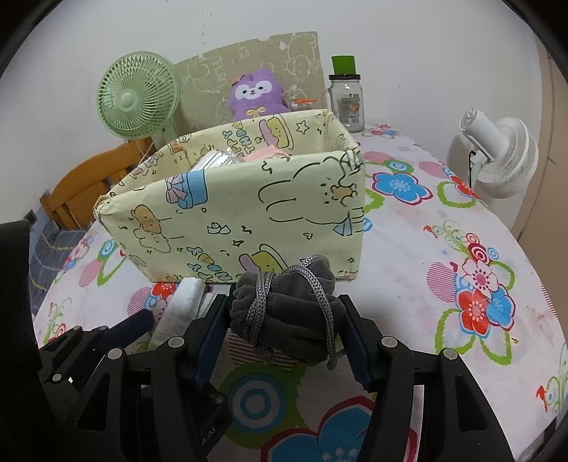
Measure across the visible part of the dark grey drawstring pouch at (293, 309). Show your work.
True size ≈ 5.4 cm
Edges: (231, 306), (345, 313)
Apparent size = √((345 − 231)² + (313 − 306)²) = 114 px
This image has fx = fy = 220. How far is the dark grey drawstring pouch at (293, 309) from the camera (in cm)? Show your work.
Depth = focal length × true size / apparent size = 220 × 5.4 / 114 = 10.4 cm
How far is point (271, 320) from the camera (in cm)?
9.5
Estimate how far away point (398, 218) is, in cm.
19.9
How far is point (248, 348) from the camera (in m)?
0.13
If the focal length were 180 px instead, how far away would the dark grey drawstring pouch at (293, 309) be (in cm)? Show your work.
Depth = focal length × true size / apparent size = 180 × 5.4 / 114 = 8.5 cm
